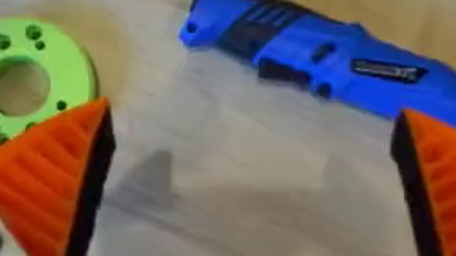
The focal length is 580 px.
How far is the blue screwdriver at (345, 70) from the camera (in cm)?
37.4
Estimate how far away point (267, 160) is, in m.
0.390
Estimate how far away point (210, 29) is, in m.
0.364
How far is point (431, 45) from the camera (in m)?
0.425
